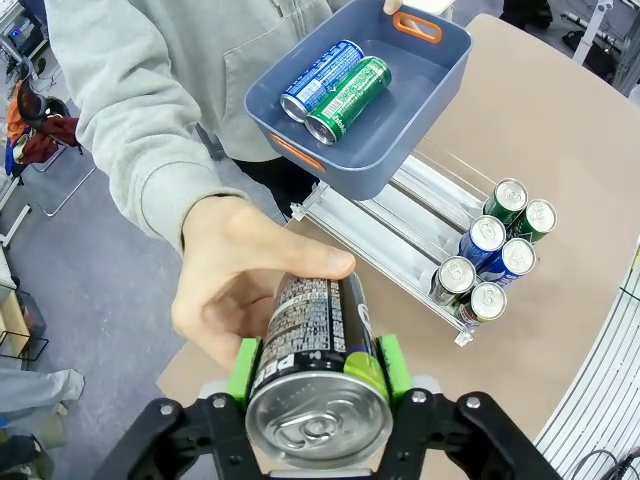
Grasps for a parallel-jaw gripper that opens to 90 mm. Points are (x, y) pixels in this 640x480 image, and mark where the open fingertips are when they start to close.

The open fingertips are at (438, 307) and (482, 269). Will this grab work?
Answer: Yes

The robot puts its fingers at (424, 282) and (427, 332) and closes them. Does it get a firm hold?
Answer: No

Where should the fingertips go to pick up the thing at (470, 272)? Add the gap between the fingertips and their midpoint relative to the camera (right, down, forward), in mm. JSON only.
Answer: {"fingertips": [[477, 279], [480, 329]], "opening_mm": 71, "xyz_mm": [224, 87, 472]}

